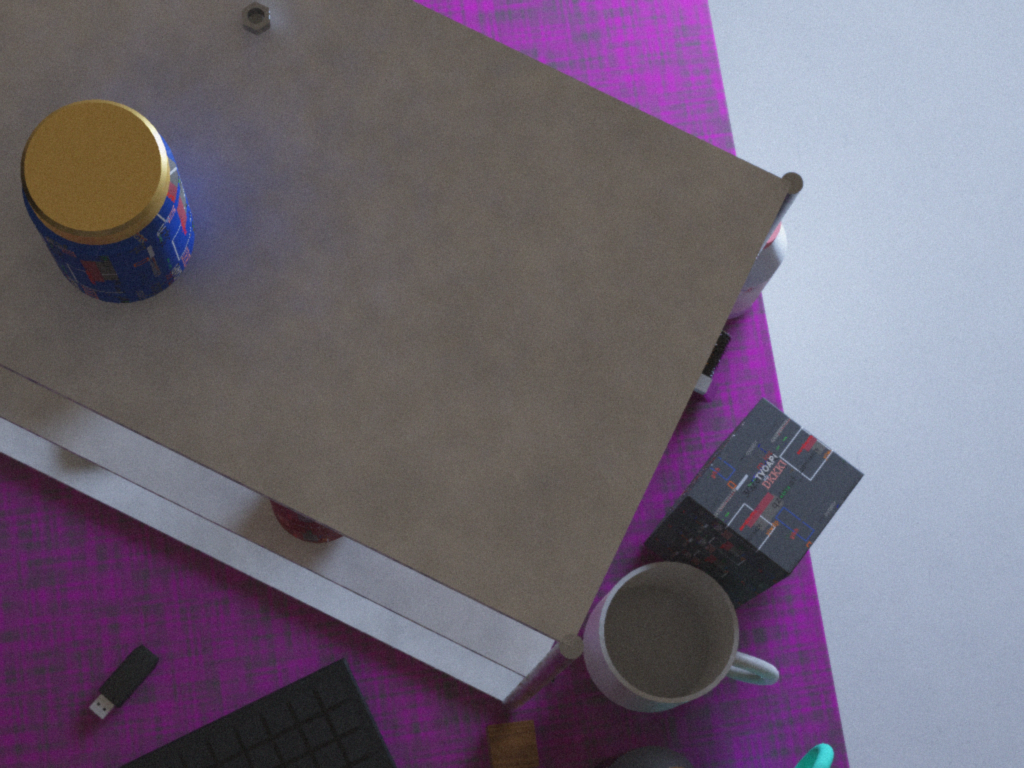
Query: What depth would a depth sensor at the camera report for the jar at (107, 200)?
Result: 0.79 metres.
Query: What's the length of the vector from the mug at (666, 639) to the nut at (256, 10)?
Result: 0.56 metres.
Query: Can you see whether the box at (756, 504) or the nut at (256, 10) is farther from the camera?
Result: The box.
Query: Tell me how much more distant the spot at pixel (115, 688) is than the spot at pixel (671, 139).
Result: 0.33 metres.
